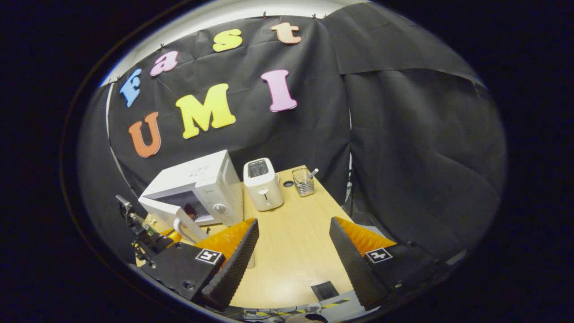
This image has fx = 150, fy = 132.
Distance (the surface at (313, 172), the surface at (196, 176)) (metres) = 0.440
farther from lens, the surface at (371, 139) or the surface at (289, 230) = surface at (371, 139)
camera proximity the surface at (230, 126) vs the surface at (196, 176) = surface at (196, 176)
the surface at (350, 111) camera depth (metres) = 0.842
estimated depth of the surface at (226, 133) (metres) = 0.792
